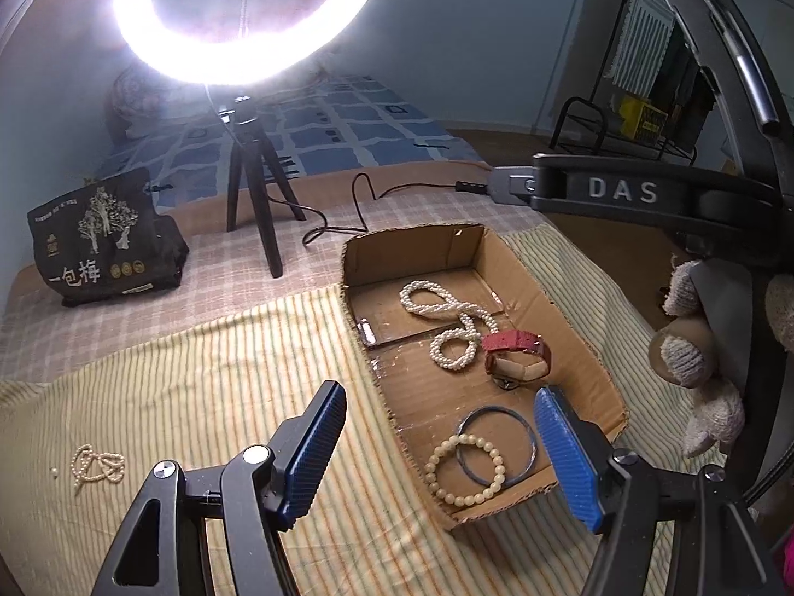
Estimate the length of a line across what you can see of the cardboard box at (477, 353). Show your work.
True size ≈ 17.3 cm
Edge pixels: (382, 393), (563, 317)
Apparent size = sqrt((563 - 382)^2 + (393 - 317)^2) = 196 px
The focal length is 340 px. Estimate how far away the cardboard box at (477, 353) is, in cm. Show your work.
Depth = focal length * true size / apparent size = 340 * 17.3 / 196 = 30.0 cm
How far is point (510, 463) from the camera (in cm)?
24.2
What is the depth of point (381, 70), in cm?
131.4
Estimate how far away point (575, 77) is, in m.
1.680
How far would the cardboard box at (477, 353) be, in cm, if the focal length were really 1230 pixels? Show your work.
Depth = focal length * true size / apparent size = 1230 * 17.3 / 196 = 108.6 cm
